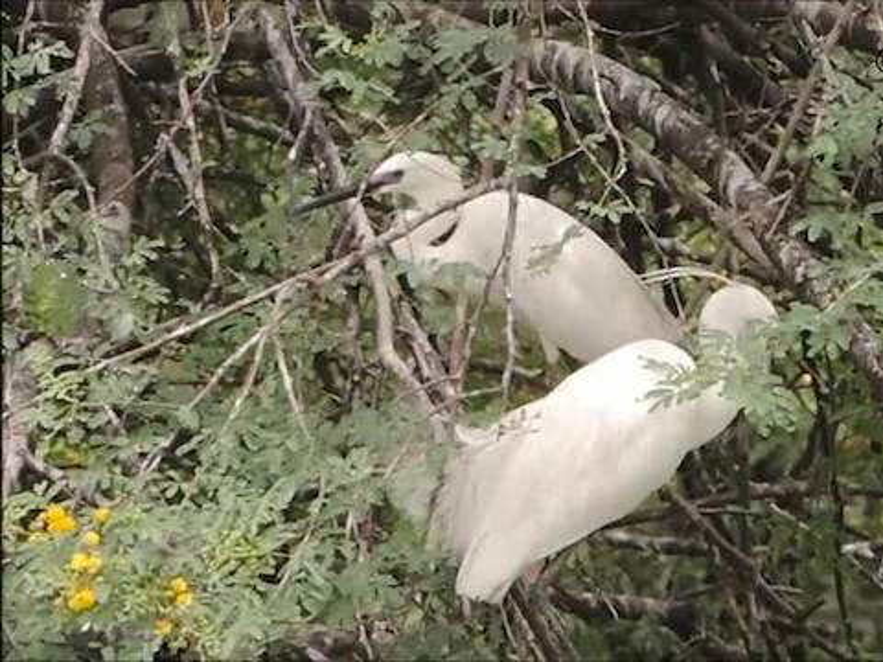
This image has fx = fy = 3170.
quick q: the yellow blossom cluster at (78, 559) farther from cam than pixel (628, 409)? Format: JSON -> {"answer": false}
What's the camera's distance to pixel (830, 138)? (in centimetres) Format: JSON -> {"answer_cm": 293.6}
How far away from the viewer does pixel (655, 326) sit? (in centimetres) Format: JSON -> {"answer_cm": 350.0}
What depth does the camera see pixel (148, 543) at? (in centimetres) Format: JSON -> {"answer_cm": 266.4}
